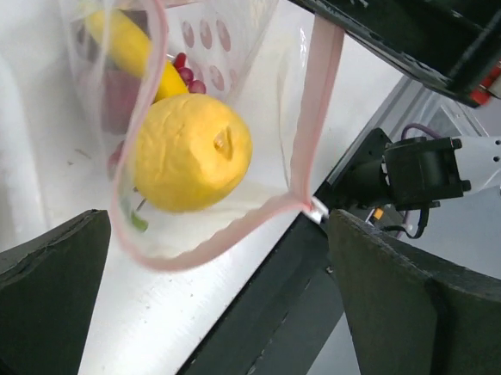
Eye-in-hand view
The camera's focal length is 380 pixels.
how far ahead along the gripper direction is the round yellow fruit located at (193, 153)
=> About 6.5 cm
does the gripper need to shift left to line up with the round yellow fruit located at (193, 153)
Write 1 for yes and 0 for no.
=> 1
